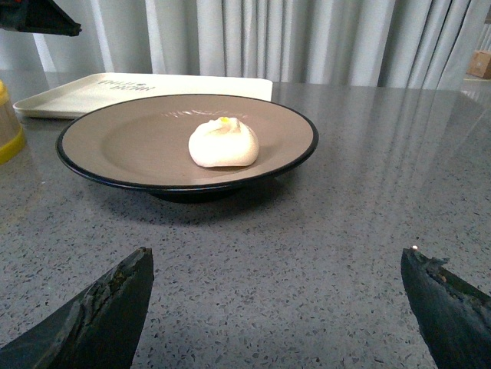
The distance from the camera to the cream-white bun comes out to 0.245m.
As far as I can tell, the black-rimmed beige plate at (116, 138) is 0.290m from the camera.
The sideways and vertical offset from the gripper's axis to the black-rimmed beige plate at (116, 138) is 0.132m left and 0.035m down.
